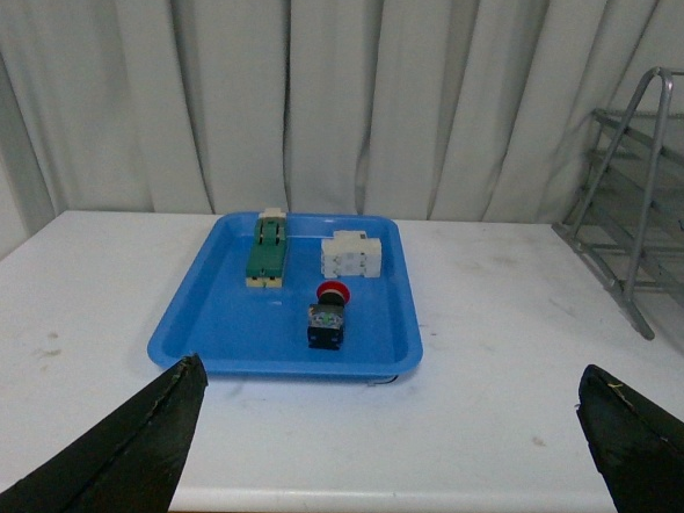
(1) Tell me the distance from the viewpoint to the button at 327,316. Tell me briefly.
Solution: 47.5 centimetres, roughly.
(2) What depth does the camera see the white block at 351,257 at? Answer in a sentence.
Solution: The camera is 58.9 centimetres from the white block at 351,257.
(3) Estimate depth: the green-and-cream block at 266,250. Answer in a sentence.
Solution: I'd say 60.3 centimetres.
(4) Camera distance of the point at 546,203? Tell me briefly.
Solution: Close to 72.7 centimetres.
(5) Report the depth value at the blue tray at 216,316. Tell me briefly.
Solution: About 52.6 centimetres from the camera.
(6) Which is farther out, the point at 264,501 or the point at 638,383? Answer in a sentence.
Solution: The point at 638,383 is farther.
(7) What's the distance from my viewpoint to the point at 22,325? Answer in a sentence.
Solution: Its depth is about 51.1 centimetres.
